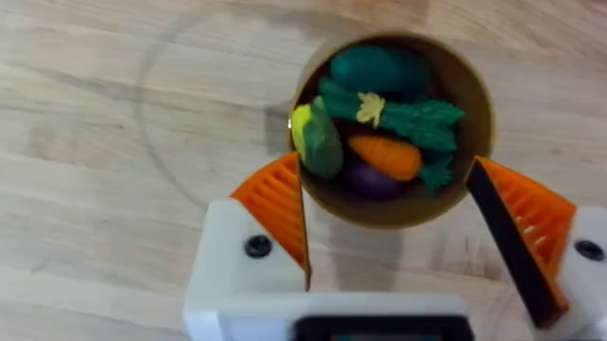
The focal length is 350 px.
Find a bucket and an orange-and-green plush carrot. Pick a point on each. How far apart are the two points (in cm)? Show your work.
Bucket: at (474, 105), depth ≈ 24.0 cm
Orange-and-green plush carrot: at (384, 153), depth ≈ 24.3 cm
Offset in the image plane ≈ 7.0 cm
Depth offset = 24.3 - 24.0 = 0.3 cm
Total distance = sqrt(offset in the image plane^2 + depth offset^2) = sqrt(7.0^2 + 0.3^2) = 7.0 cm
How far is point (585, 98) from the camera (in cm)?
32.3
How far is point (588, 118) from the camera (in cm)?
32.5
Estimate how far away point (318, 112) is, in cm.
22.9
